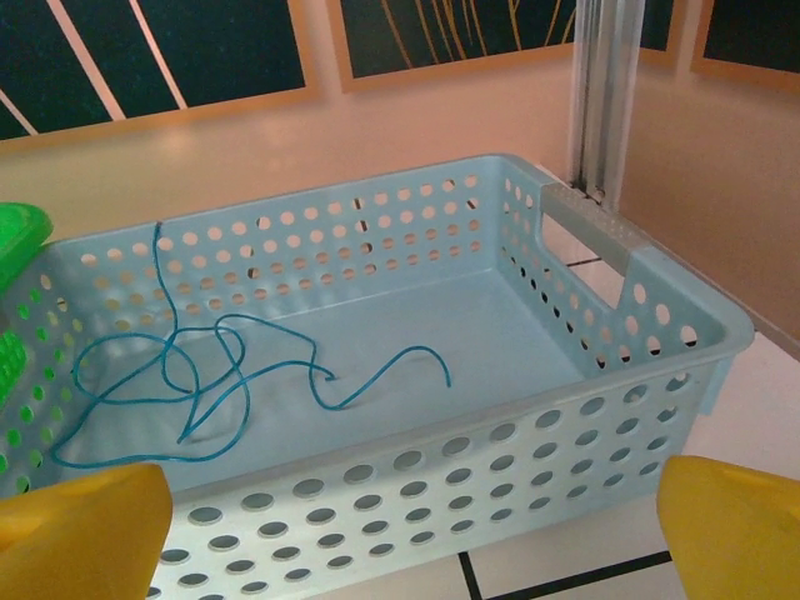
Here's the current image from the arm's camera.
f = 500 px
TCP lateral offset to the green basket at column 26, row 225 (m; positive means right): -0.21
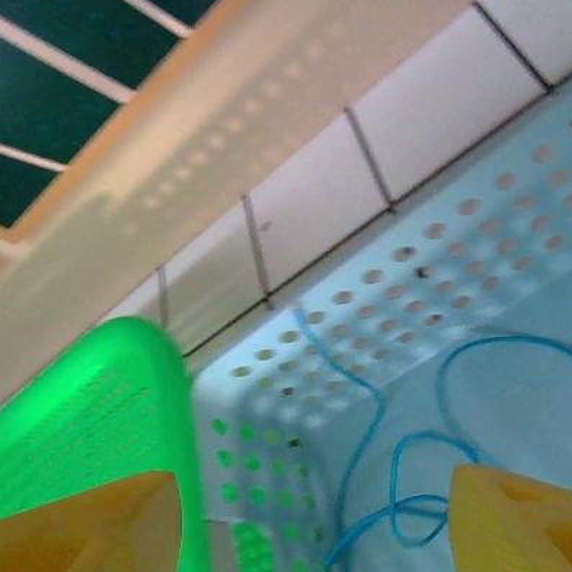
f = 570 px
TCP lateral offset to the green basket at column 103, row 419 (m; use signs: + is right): -0.12
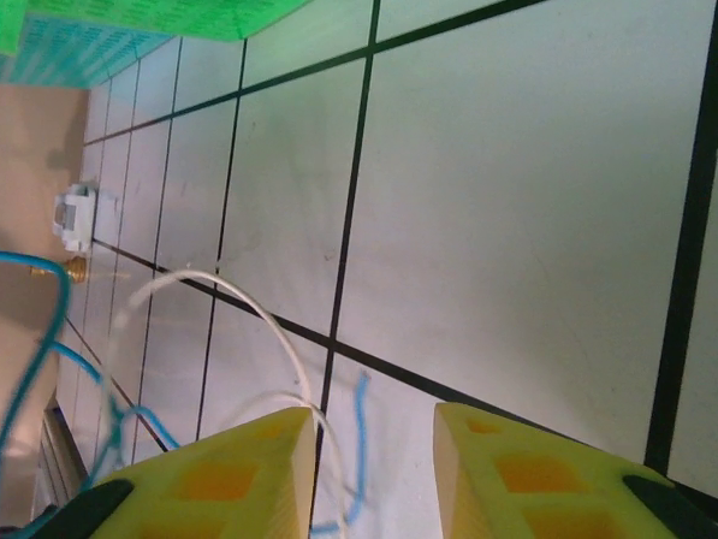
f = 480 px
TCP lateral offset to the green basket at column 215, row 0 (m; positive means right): -0.05
